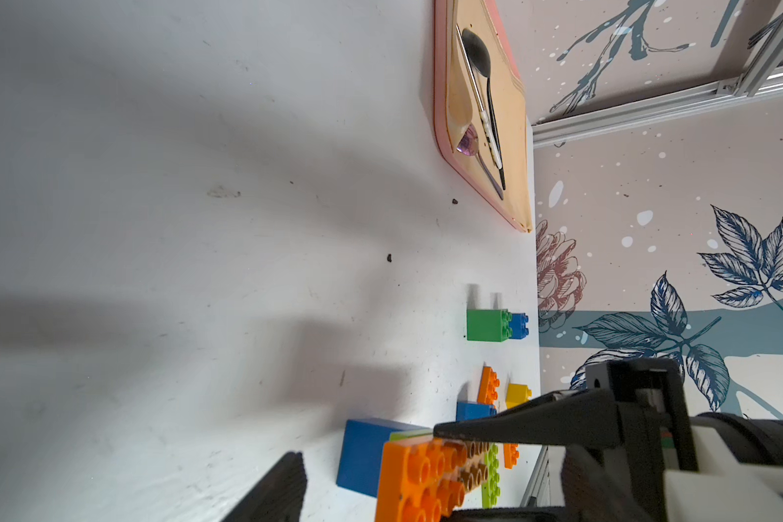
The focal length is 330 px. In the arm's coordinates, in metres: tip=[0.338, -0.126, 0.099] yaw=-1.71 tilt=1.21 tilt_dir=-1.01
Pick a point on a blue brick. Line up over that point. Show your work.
Blue brick: pixel (368, 433)
Going straight down, the gripper lands at: (236, 428)
Error right in the image ≈ 0.068 m
Error up in the image ≈ -0.016 m
Image right, in the arm's axes = (cos(yaw), sin(yaw)) = (cos(-1.71), sin(-1.71)) = (-0.139, -0.990)
Image up, in the arm's axes = (-sin(yaw), cos(yaw)) = (0.990, -0.139)
Move = error right * image right + error up * image up = 0.068 * (-0.139, -0.990) + (-0.016) * (0.990, -0.139) = (-0.025, -0.065) m
Goal = tip + move = (0.338, -0.126) + (-0.025, -0.065) = (0.313, -0.191) m
Distance to move = sqrt((-0.025)^2 + (-0.065)^2) = 0.070 m
Lined up before moving (within 0.02 m)? 0.070 >= 0.02, so no
